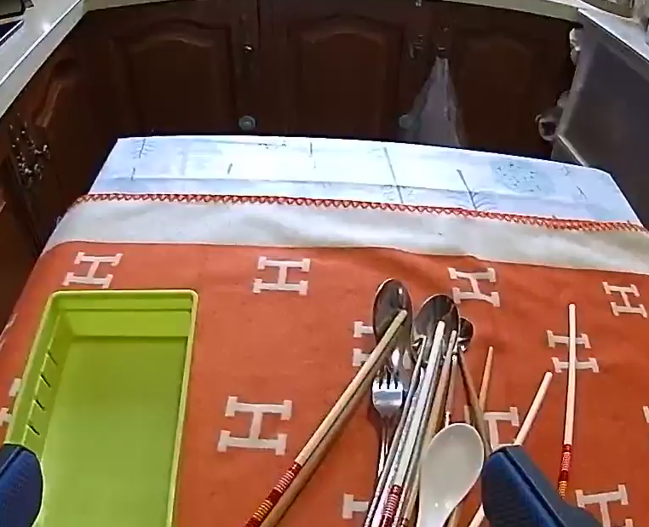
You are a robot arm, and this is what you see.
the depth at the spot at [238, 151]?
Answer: The spot at [238, 151] sits about 614 mm away.
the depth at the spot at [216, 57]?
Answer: The spot at [216, 57] sits about 1025 mm away.
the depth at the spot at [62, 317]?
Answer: The spot at [62, 317] sits about 373 mm away.
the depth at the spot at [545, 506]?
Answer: The spot at [545, 506] sits about 87 mm away.
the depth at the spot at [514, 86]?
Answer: The spot at [514, 86] sits about 1147 mm away.
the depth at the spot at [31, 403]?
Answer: The spot at [31, 403] sits about 310 mm away.
